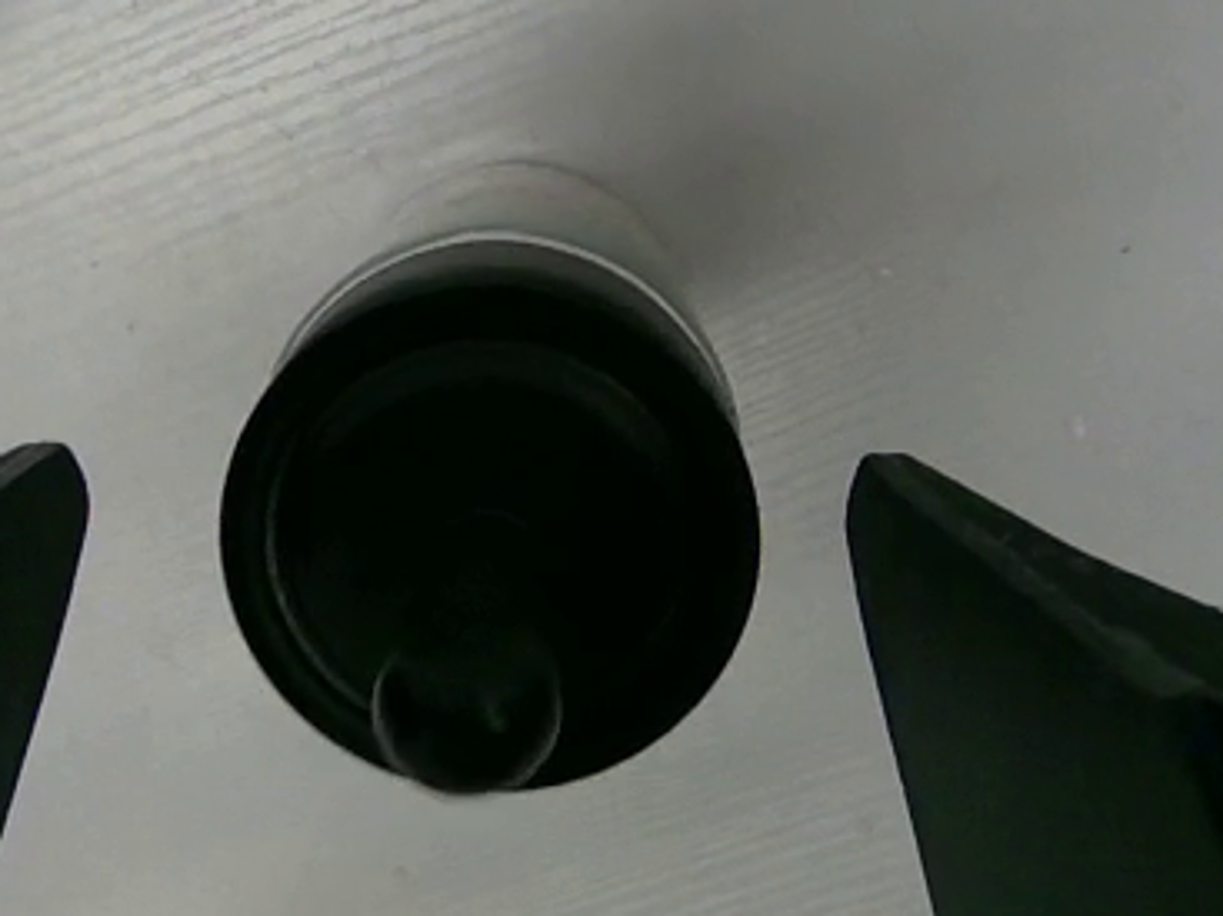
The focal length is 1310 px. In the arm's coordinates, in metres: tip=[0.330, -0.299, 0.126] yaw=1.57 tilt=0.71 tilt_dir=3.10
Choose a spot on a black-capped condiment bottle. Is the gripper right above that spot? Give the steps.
Black-capped condiment bottle: pixel (488, 524)
Going straight down, the gripper lands at: (464, 476)
Offset right in the picture ≈ 0.003 m
Offset up in the picture ≈ -0.001 m
Picture right, in the arm's axes = (cos(yaw), sin(yaw)) = (cos(1.57), sin(1.57)) = (0.001, 1.000)
Picture up, in the arm's axes = (-sin(yaw), cos(yaw)) = (-1.000, 0.001)
Move = offset right × picture right + offset up × picture up = 0.003 × (0.001, 1.000) + (-0.001) × (-1.000, 0.001) = (0.001, 0.003) m
New position = tip + move = (0.330, -0.299) + (0.001, 0.003) = (0.331, -0.296) m
Distance to move = √(0.001² + 0.003²) = 0.003 m
Lined up (within 0.02 m)? 0.003 < 0.02, so yes
